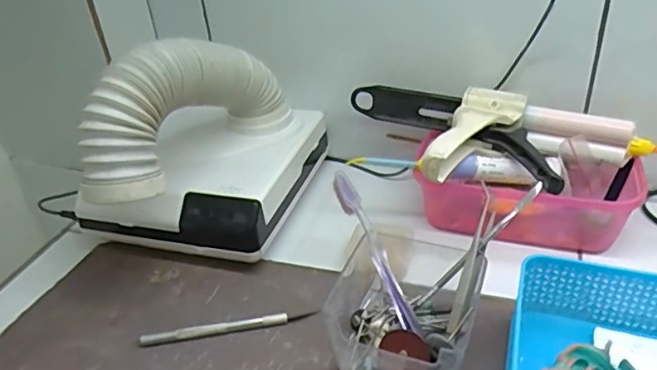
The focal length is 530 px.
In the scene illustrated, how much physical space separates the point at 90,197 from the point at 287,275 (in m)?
0.175

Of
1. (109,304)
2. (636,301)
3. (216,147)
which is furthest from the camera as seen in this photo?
(216,147)

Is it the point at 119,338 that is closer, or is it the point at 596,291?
the point at 596,291

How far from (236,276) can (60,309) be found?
0.153 m

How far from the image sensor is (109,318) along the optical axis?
0.446 meters

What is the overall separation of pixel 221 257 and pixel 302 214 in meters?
0.112

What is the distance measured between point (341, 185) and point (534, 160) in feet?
0.515

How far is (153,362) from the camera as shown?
401mm

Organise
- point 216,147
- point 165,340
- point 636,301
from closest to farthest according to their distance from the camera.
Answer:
point 636,301, point 165,340, point 216,147

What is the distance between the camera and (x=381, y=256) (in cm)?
40.2

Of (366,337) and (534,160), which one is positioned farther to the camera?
(534,160)

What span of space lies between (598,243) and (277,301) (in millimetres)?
282

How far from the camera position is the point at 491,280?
48.1 cm

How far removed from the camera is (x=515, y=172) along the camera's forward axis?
1.542ft

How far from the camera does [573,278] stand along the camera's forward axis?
1.241 ft

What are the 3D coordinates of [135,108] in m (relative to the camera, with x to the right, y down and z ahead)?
(-0.142, -0.056, 0.391)

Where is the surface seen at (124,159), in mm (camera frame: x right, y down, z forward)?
(-150, -19, 391)

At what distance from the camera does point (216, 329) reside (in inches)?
16.56

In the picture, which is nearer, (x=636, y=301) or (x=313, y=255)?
(x=636, y=301)

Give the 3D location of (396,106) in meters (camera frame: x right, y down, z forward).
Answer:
(0.070, -0.081, 0.549)

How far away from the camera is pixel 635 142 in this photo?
0.471 m

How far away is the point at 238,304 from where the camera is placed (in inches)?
17.48

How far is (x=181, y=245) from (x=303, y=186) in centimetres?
13.8
